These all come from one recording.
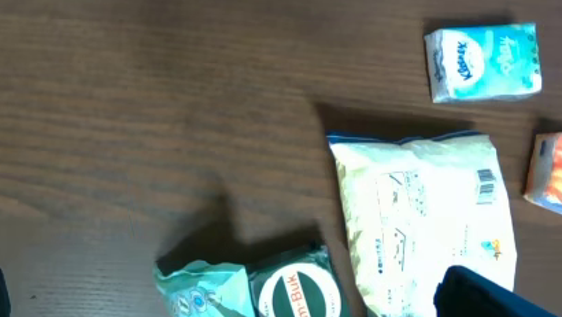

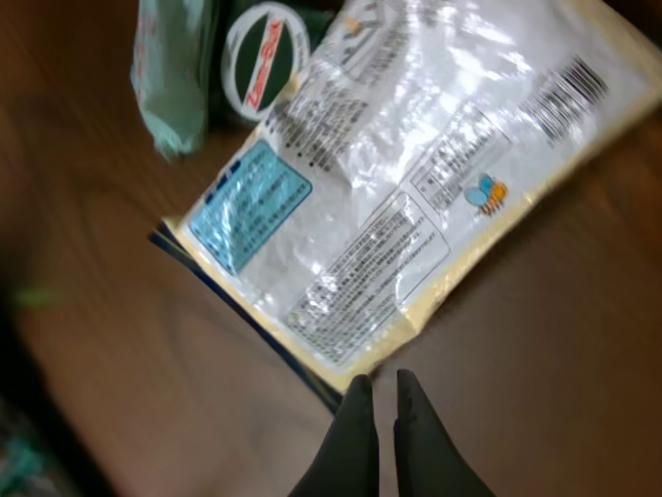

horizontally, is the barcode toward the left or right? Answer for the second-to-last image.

Right.

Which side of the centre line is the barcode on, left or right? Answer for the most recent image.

Right.

